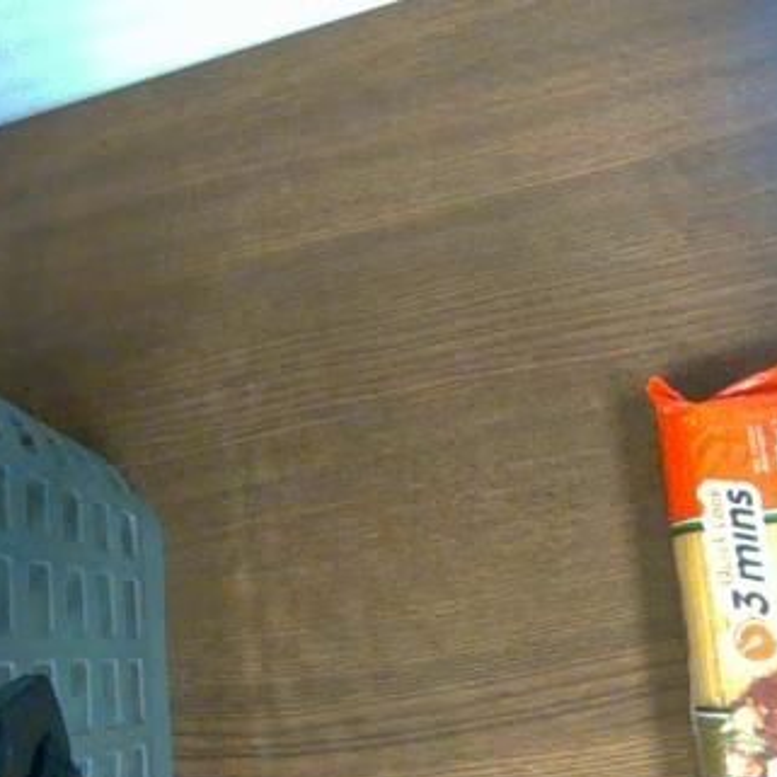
Is the gripper to the left of the orange spaghetti pack at pixel x=770, y=480 in the image?
yes
